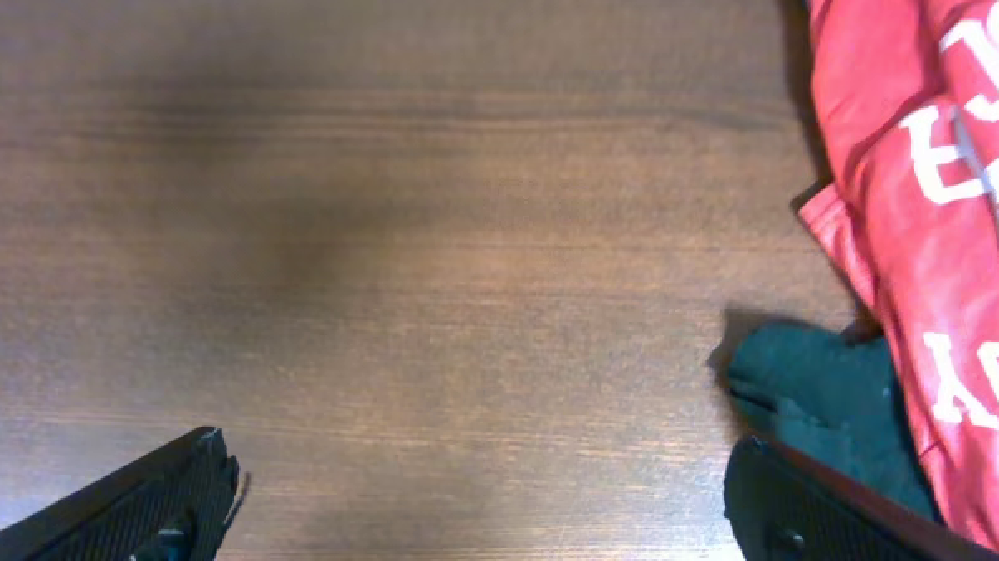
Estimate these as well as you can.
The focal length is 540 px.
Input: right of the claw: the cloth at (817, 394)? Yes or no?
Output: Yes
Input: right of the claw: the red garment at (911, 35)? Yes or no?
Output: Yes
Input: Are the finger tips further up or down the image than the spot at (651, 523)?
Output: Up
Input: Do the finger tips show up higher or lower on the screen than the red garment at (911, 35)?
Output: Lower
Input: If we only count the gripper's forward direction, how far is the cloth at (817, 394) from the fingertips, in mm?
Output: 141
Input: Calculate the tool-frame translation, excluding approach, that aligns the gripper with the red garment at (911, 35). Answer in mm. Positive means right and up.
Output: 234, 62
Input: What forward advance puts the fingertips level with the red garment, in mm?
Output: 244
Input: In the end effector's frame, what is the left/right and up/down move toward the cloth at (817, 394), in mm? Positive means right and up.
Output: 166, -97
